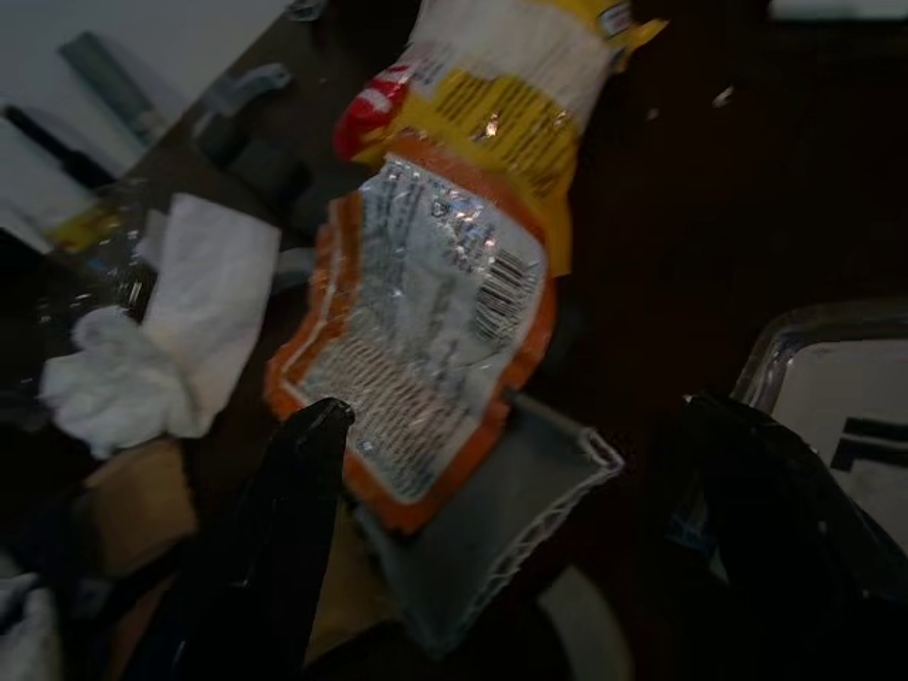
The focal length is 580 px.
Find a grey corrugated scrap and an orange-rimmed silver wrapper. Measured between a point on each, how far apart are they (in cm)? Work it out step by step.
Grey corrugated scrap: at (497, 527), depth: about 11.6 cm
Orange-rimmed silver wrapper: at (427, 327), depth: about 13.4 cm
Offset in the image plane: about 4.4 cm
Depth offset = 13.4 - 11.6 = 1.8 cm
Distance = sqrt(offset in the image plane^2 + depth offset^2) = sqrt(4.4^2 + 1.8^2) = 4.8 cm
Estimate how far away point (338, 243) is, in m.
0.146
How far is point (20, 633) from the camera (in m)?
0.130
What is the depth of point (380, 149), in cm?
17.1
